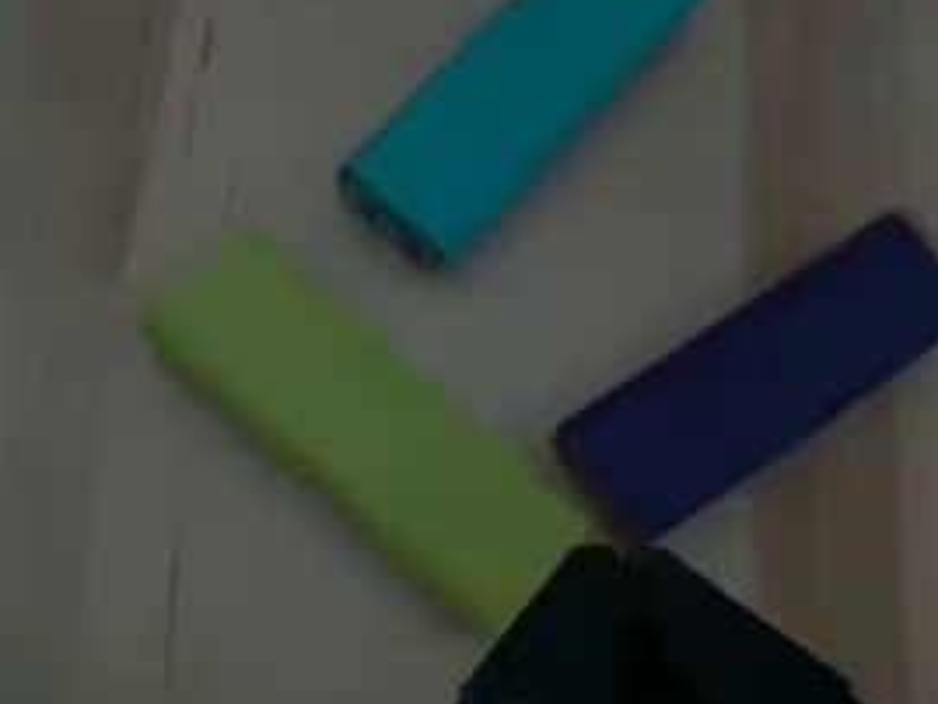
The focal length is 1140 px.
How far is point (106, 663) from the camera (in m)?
0.175
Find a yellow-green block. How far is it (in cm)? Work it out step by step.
Pixel: (442, 495)
Edges: (309, 484), (411, 369)
Size in pixels = √((411 - 309)² + (484 - 369)²) = 154 px
Physical size ≈ 2.4 cm
Distance from the camera = focal length × physical size / size in pixels = 1140 × 2.4 / 154 = 17.8 cm
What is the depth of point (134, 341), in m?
0.189
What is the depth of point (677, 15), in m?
0.208
